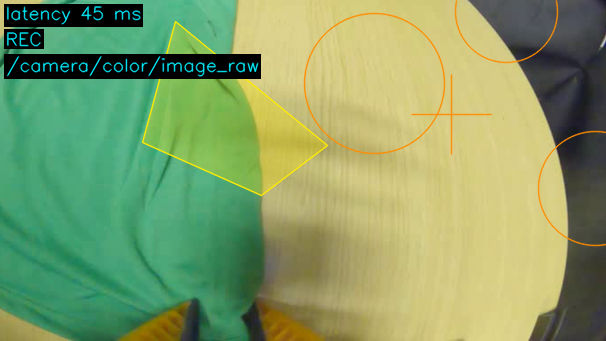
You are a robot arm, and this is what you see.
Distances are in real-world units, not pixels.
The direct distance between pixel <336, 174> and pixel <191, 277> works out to 10.2 cm.
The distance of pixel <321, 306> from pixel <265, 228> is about 5.7 cm.
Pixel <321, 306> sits 13.6 cm from the camera.
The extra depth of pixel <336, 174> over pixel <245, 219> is 2.3 cm.
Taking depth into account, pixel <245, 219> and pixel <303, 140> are 6.4 cm apart.
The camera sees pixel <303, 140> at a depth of 17.2 cm.
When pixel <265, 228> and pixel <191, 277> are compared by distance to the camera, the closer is pixel <191, 277>.
